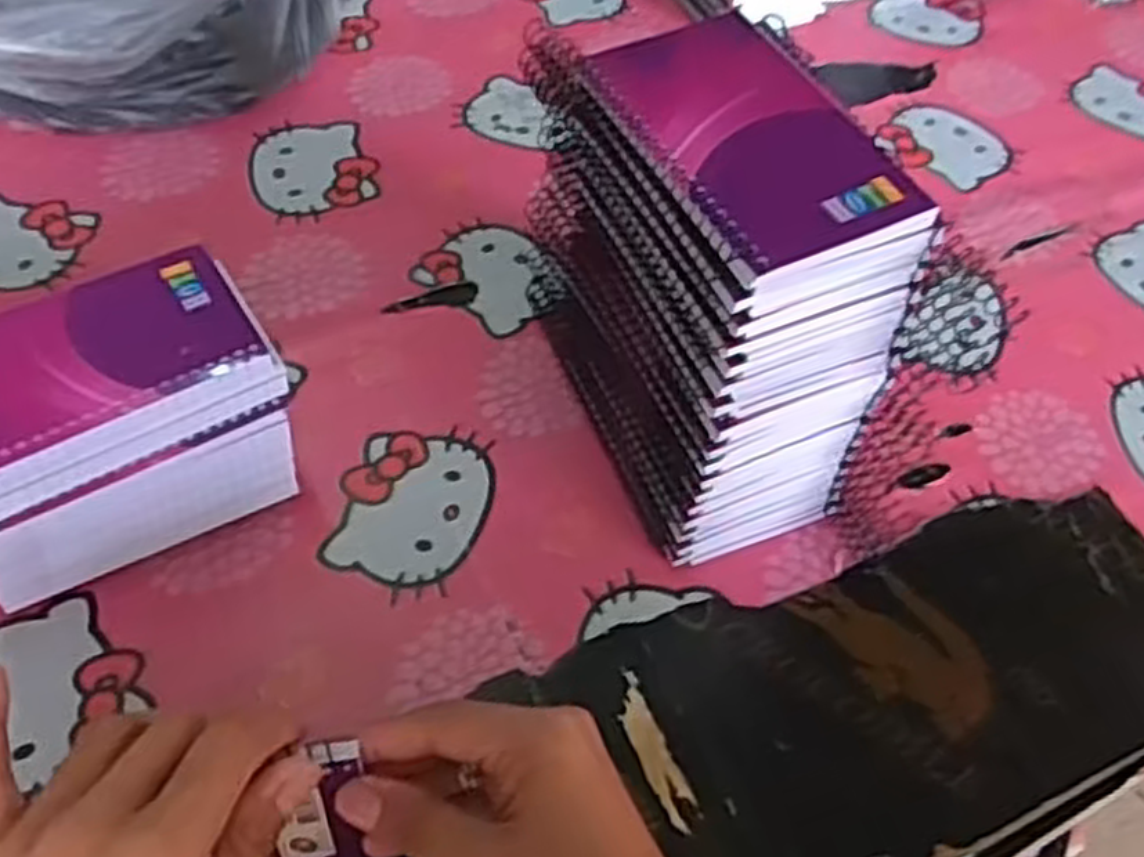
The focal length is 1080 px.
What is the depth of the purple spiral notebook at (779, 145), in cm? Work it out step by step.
Endpoints: (582, 65), (931, 221)
Real span ≈ 14.2 cm
Span in pixels = √((931 − 582)² + (221 − 65)²) = 382 px
Distance from the camera = focal length × real span / span in pixels = 1080 × 14.2 / 382 = 40.1 cm
